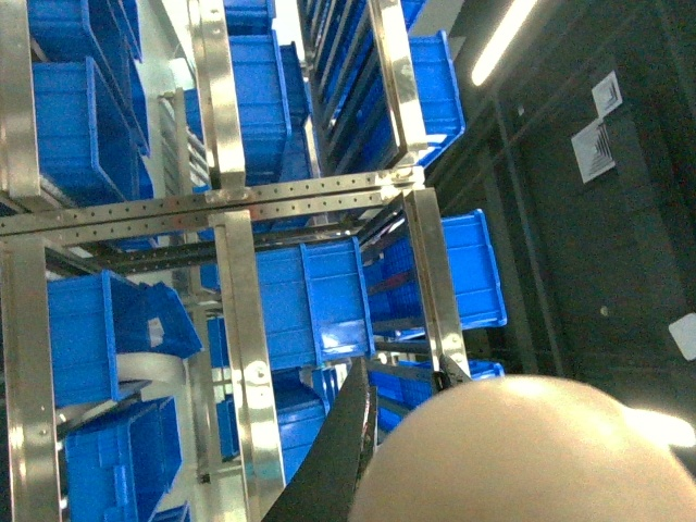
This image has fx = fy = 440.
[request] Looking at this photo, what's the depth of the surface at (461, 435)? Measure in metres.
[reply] around 0.065 m
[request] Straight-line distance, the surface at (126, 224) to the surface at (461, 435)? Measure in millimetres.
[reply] around 1477 mm
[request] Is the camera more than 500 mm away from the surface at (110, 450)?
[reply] yes
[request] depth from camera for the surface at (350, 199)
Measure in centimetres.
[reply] around 141.1 cm
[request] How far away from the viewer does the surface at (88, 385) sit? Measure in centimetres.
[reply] around 114.1 cm
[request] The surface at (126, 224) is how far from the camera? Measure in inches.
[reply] around 52.8 in
